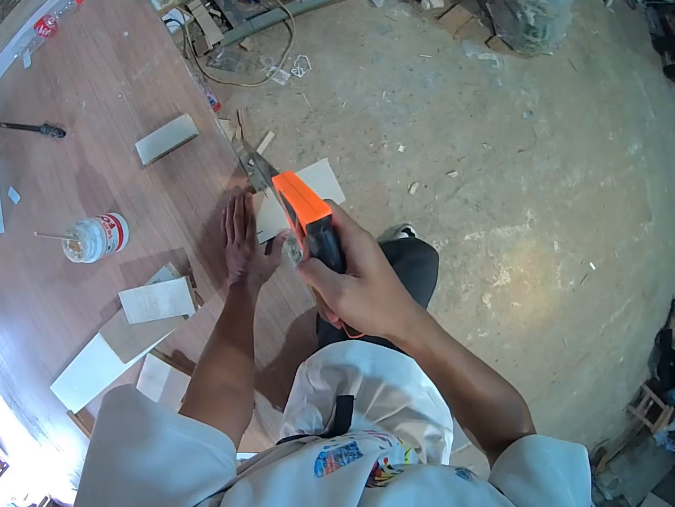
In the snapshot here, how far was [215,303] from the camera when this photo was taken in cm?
59.9

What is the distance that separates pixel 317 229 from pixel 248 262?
323 millimetres

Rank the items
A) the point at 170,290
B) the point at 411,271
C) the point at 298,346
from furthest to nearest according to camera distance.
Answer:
the point at 411,271
the point at 298,346
the point at 170,290

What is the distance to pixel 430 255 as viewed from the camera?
2.551ft

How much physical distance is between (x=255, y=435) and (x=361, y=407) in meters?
0.375

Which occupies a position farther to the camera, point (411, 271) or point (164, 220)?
point (411, 271)

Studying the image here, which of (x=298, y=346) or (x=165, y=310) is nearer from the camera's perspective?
(x=165, y=310)

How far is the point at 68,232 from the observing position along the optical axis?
40.9 cm

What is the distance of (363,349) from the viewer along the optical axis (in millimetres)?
484

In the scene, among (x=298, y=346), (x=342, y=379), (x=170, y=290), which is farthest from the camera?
(x=298, y=346)

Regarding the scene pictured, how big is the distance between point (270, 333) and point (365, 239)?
418 millimetres

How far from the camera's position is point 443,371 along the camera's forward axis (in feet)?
0.927

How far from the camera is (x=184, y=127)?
19.88 inches

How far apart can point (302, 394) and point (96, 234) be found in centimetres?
43.9

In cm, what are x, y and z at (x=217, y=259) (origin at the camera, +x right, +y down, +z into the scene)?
(-22.1, 1.0, 57.7)

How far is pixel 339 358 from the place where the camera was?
0.476 metres

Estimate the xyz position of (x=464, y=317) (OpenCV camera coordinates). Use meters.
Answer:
(0.647, 0.309, 1.540)

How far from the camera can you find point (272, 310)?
610 mm

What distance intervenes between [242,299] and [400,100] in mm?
1118

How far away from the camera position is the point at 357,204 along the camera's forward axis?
1.358 meters

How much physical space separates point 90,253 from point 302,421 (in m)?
0.444

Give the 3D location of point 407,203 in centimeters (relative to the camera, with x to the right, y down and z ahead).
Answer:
(30.1, -21.0, 136.5)

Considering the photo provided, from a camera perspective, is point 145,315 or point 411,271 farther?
point 411,271
